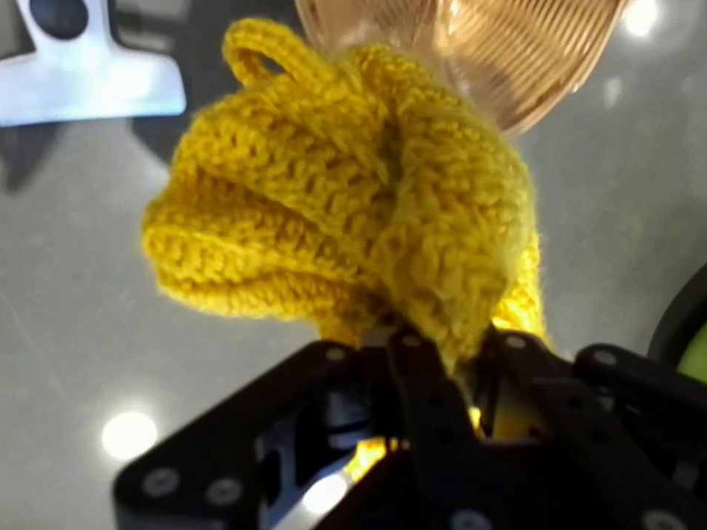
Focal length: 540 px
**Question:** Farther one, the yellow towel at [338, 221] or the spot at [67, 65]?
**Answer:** spot at [67, 65]

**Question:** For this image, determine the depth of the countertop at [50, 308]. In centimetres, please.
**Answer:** 29.4

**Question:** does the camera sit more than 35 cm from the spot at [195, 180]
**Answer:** no

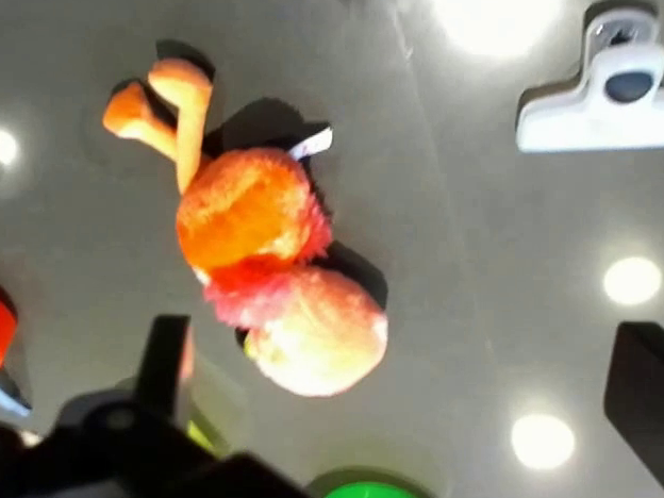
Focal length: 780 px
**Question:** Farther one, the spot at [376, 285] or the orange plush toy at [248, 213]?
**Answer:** spot at [376, 285]

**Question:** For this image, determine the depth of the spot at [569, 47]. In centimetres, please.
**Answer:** 41.2

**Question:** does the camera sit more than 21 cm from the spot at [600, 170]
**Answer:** yes

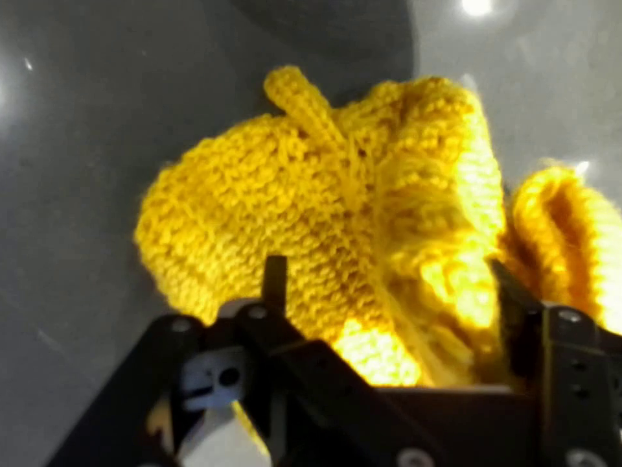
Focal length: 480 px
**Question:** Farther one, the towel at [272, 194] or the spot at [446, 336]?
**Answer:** towel at [272, 194]

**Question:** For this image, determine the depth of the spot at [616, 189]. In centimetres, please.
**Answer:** 26.8

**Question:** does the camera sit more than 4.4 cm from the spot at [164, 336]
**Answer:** yes

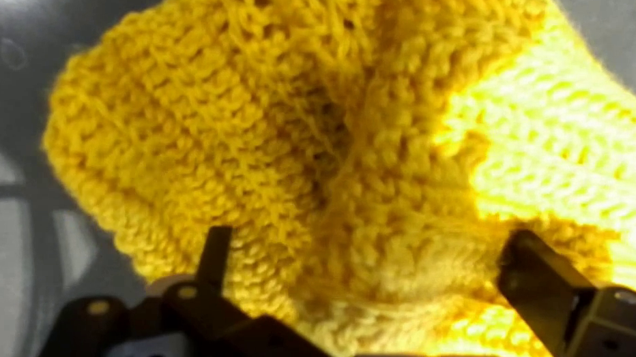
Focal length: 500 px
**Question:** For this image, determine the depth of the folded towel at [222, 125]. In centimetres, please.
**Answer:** 15.1

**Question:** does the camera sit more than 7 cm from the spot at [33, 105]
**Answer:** yes

